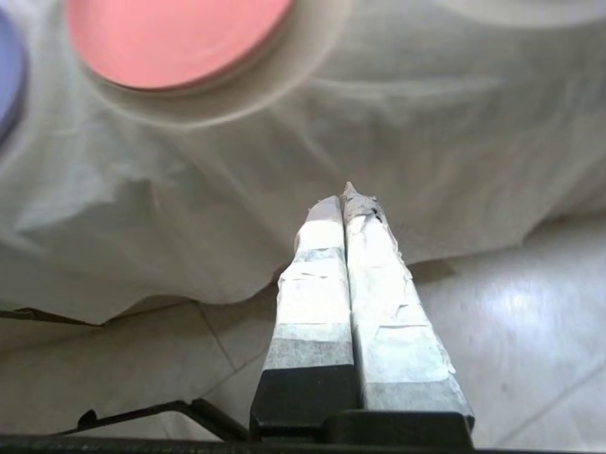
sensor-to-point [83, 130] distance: 33.6 cm
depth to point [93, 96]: 32.9 cm
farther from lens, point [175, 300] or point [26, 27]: point [175, 300]
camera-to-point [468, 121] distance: 32.3 cm
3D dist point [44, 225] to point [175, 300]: 41.2 cm
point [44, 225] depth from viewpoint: 34.3 cm
